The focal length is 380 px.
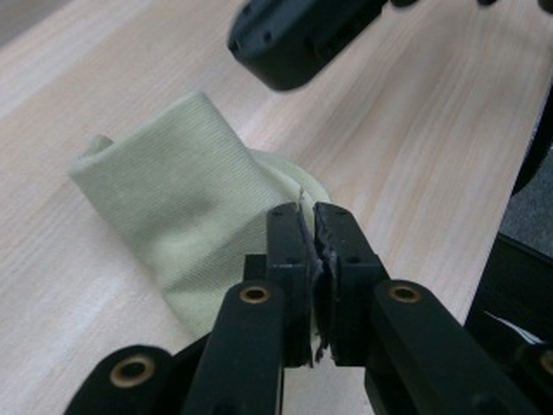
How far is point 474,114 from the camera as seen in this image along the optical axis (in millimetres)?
184

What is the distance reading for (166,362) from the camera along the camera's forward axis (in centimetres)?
5.6

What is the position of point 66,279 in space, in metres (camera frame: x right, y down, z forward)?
(-0.071, 0.024, 0.126)

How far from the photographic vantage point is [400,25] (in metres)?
0.203

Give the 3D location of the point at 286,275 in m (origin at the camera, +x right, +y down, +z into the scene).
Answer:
(0.002, 0.013, 0.070)

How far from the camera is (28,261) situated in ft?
0.414

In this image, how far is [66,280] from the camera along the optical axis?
0.413 feet

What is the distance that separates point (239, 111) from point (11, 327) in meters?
0.115

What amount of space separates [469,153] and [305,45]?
111mm

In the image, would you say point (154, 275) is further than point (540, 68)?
No

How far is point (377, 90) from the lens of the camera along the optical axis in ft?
0.594

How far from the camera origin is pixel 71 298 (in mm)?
124

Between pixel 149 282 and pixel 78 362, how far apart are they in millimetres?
32

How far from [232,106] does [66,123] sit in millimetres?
67

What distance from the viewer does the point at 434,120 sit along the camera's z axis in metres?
0.179

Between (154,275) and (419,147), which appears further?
(419,147)

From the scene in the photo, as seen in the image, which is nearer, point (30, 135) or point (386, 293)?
point (386, 293)

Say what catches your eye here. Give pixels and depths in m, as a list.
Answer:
- soft green cloth [187,203]: 0.117 m
